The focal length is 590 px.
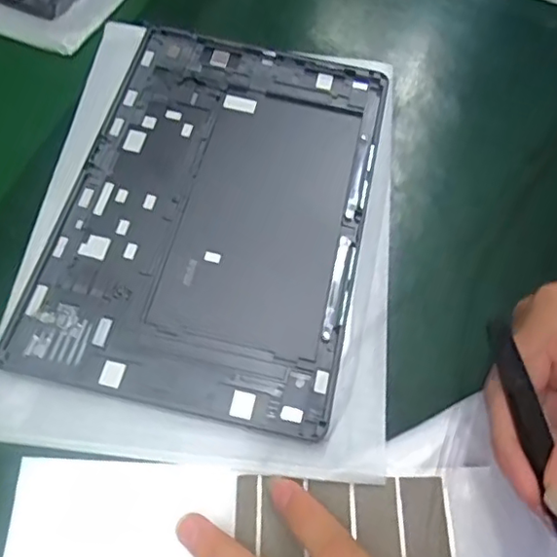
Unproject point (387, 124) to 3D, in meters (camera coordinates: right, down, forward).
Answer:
(0.070, -0.099, 0.383)

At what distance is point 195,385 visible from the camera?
0.964 feet

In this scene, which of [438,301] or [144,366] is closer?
[144,366]

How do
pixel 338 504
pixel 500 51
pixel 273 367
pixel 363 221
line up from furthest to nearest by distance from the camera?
1. pixel 500 51
2. pixel 363 221
3. pixel 273 367
4. pixel 338 504

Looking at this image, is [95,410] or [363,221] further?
[363,221]

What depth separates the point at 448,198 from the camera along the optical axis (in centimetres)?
36.1

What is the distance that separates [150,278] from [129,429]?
0.08 m

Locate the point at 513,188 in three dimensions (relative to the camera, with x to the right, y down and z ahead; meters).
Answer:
(0.145, -0.055, 0.366)

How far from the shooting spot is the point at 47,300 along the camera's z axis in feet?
1.01

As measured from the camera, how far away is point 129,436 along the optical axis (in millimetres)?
277

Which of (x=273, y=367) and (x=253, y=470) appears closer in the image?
(x=253, y=470)

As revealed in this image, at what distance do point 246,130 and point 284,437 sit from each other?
19.7 centimetres

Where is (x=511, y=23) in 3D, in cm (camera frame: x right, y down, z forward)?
(17.0, -18.5, 43.7)

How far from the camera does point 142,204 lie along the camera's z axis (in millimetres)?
344

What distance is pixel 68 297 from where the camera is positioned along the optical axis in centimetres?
30.9

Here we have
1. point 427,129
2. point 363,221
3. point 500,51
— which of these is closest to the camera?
point 363,221

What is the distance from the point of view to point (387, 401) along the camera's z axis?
298 millimetres

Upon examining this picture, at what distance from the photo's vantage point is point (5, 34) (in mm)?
410

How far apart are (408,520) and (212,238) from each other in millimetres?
179

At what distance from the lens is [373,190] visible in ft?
1.18

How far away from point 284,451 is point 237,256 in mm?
112

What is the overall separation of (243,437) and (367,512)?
66mm

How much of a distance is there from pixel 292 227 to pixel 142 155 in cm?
10.2
